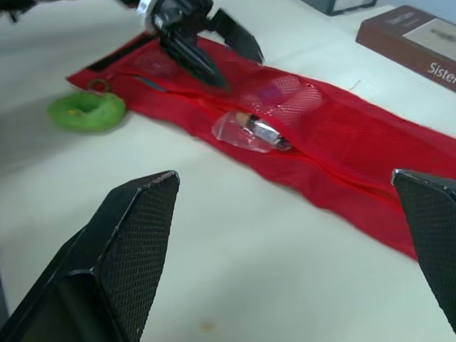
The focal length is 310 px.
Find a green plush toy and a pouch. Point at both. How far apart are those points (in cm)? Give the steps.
Green plush toy: at (82, 111), depth ≈ 34.2 cm
Pouch: at (350, 144), depth ≈ 34.0 cm
Gap across the image ≈ 29.6 cm
Depth gap = 34.2 − 34.0 = 0.2 cm
Distance = √(gap across the image² + depth gap²) = √(29.6² + 0.2²) = 29.6 cm
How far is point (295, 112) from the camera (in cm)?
35.5
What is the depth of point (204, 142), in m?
0.338
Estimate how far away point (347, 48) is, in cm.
51.7
